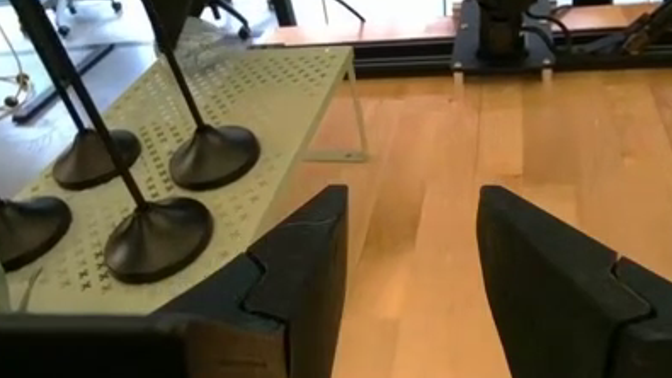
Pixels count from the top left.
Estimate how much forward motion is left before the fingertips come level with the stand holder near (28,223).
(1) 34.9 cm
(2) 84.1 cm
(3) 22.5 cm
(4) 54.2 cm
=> (3) 22.5 cm
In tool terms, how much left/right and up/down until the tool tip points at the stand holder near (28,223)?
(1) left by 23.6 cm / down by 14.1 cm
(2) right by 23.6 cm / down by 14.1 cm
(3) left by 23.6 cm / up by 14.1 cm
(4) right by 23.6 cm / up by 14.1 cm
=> (1) left by 23.6 cm / down by 14.1 cm
